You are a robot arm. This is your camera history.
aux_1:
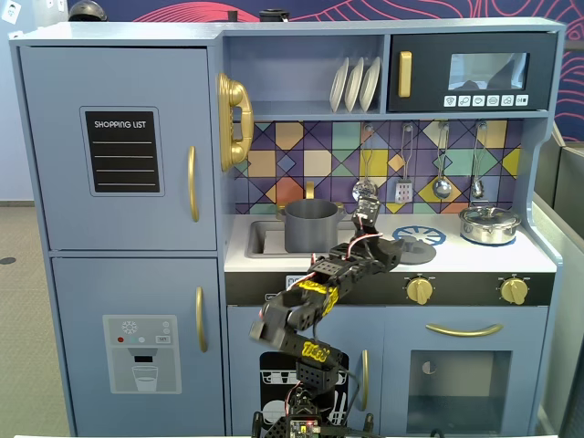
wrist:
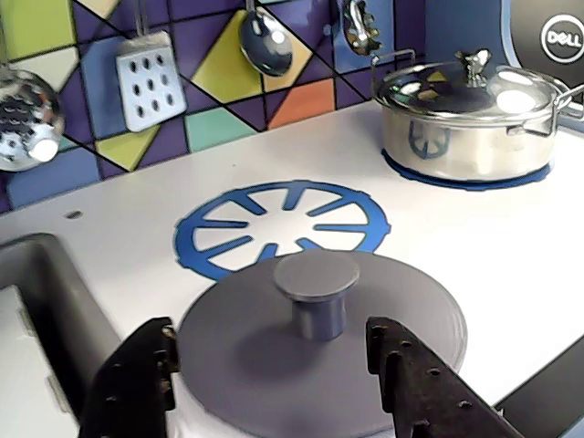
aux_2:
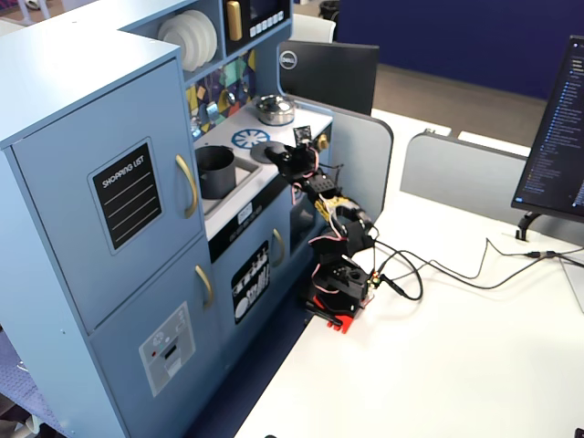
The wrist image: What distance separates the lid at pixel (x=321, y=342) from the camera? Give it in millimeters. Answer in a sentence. It's 190 mm away.
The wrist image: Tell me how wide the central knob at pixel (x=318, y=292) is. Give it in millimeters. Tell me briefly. Close to 23 mm.
